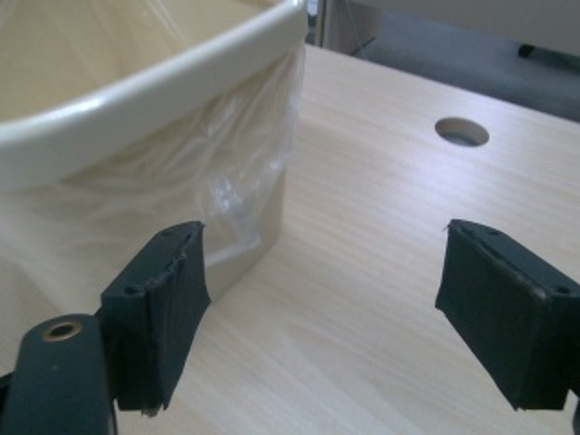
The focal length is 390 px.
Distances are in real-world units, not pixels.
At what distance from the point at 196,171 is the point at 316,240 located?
0.438 feet

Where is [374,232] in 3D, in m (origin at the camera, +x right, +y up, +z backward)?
(0.059, -0.011, -0.278)

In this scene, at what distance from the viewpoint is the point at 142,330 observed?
67mm

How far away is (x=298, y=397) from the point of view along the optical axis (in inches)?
7.85

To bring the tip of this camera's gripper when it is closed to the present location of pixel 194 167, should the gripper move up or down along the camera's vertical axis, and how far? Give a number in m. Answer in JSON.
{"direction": "up", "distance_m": 0.028}

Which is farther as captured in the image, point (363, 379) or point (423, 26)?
point (423, 26)

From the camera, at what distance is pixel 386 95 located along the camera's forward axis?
0.412 meters

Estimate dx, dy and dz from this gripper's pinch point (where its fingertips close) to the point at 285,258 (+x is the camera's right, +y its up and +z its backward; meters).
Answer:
(-0.011, -0.018, -0.147)

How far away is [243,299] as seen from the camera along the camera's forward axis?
237mm

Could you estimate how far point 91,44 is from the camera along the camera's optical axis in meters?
0.251

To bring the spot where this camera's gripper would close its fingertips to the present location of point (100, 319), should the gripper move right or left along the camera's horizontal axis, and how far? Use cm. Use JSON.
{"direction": "left", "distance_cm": 4.1}

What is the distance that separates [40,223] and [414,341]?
0.192 meters

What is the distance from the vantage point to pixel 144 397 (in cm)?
7.0

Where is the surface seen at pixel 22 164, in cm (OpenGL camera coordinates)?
(-7.2, 1.4, -10.4)

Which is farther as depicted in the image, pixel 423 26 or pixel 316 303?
pixel 423 26

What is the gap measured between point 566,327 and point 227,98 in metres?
0.129

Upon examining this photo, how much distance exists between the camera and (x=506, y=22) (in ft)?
4.427

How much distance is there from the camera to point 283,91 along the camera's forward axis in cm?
18.0

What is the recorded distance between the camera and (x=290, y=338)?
0.221 meters

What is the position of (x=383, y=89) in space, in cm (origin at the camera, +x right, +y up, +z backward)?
(9.9, 13.6, -42.0)

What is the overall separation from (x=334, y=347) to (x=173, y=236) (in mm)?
154

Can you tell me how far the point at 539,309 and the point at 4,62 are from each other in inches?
10.63

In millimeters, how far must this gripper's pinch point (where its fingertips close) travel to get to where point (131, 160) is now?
69

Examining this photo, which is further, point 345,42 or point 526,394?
point 345,42

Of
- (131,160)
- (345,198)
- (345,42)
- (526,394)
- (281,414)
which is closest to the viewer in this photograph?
(526,394)

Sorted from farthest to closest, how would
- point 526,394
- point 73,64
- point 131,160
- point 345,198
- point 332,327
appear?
1. point 345,198
2. point 73,64
3. point 332,327
4. point 131,160
5. point 526,394

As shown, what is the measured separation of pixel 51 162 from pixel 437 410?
0.201 m
